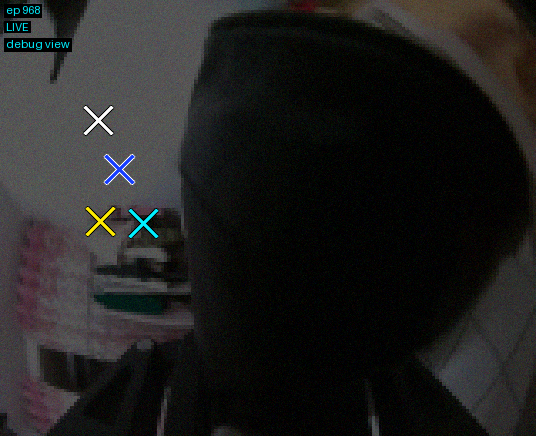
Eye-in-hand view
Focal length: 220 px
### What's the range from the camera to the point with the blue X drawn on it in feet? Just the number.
4.4

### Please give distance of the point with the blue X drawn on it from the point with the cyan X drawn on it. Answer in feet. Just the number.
2.2

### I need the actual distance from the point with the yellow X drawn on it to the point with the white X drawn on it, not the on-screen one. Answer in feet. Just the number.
3.5

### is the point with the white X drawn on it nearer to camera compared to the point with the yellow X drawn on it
yep

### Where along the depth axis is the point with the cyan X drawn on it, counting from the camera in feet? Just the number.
6.1

